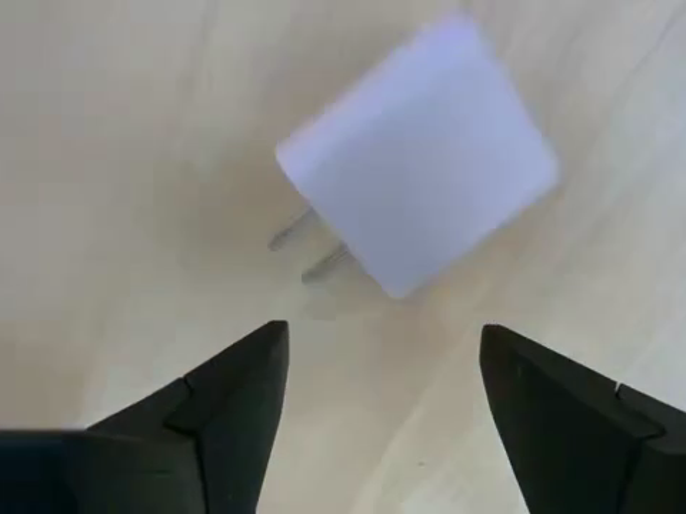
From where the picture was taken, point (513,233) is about 0.124 metres away.
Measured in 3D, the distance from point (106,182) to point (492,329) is 0.096 metres.
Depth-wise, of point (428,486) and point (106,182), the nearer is point (106,182).
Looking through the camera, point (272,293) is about 0.125 metres away.
